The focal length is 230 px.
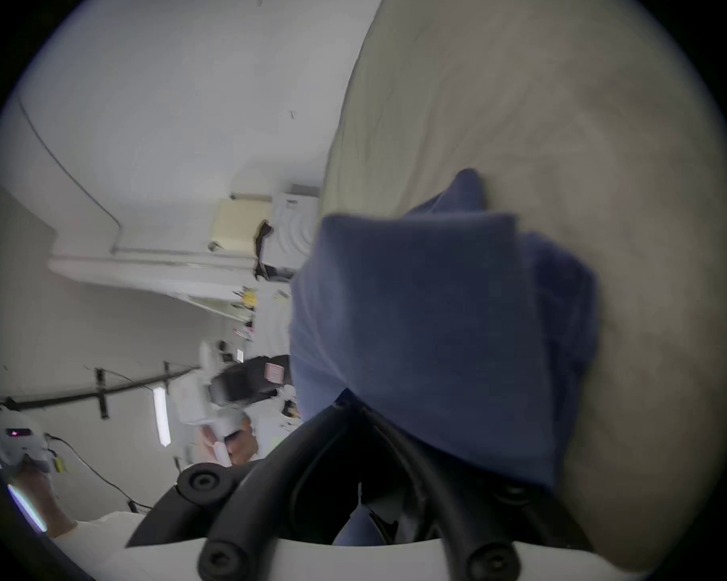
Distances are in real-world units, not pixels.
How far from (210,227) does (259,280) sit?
1.467 m

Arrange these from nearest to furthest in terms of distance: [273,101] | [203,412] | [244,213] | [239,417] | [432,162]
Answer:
[432,162], [203,412], [239,417], [273,101], [244,213]

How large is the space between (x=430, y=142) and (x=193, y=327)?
17.027ft

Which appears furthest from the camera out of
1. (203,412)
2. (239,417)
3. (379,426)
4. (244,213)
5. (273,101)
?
(244,213)

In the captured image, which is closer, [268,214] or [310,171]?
[310,171]

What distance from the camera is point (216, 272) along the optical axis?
2023 mm

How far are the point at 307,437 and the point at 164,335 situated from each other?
4.941 m

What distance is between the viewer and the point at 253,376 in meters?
0.221

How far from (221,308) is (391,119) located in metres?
4.965

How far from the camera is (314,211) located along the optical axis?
1486 millimetres

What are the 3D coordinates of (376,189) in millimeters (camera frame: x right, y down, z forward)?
(11, -86, 182)

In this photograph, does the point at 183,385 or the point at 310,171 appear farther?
the point at 310,171

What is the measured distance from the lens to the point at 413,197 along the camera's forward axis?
118mm

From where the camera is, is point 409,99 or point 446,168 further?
point 409,99

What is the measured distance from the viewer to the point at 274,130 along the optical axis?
1.036 metres

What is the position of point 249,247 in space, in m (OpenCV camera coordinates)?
(-0.905, -0.343, 1.643)

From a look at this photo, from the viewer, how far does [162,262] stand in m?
1.860

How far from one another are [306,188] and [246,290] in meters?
0.894

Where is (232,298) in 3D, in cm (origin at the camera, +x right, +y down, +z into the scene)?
(-165.5, 10.1, 256.4)

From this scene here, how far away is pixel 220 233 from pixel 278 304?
2.637 feet

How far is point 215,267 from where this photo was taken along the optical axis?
6.653 ft

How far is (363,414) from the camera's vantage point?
0.086 m

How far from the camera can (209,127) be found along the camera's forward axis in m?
0.912
